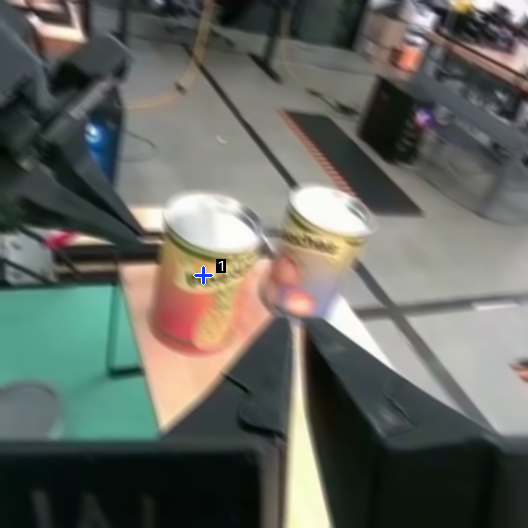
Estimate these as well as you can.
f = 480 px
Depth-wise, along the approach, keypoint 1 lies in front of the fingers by 19.4 centimetres.
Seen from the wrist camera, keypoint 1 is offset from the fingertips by 5.0 centimetres to the left.
